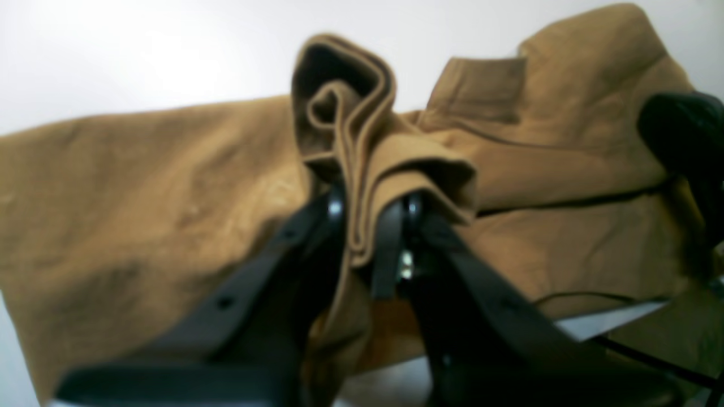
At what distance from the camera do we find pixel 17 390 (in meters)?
0.141

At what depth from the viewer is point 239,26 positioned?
0.170 meters

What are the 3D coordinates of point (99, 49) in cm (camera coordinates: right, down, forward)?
(-13.9, -8.1, 15.6)

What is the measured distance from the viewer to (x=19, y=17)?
0.148m

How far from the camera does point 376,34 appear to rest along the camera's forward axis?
18.4 centimetres

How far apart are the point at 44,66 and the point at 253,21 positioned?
106mm

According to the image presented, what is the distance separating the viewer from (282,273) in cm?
7.4

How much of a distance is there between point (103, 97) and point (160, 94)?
1.07 inches

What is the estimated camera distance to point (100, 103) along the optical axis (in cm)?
15.6

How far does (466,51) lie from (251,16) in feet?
0.425

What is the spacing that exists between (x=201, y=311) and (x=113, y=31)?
0.585 ft

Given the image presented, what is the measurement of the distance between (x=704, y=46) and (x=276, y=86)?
1.087ft

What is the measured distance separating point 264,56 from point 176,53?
0.150ft

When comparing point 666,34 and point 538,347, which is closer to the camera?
point 538,347

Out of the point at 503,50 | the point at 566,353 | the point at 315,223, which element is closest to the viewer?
the point at 566,353

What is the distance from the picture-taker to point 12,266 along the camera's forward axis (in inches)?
4.90

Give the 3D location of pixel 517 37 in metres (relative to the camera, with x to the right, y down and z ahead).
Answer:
(0.098, -0.111, 0.200)

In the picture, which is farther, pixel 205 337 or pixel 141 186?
pixel 141 186

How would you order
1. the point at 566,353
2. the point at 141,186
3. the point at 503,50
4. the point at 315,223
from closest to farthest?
the point at 566,353
the point at 315,223
the point at 141,186
the point at 503,50

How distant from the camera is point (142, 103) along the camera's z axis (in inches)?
6.27

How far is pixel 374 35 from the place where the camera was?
183mm

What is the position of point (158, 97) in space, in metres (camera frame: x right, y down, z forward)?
(-0.111, -0.058, 0.161)
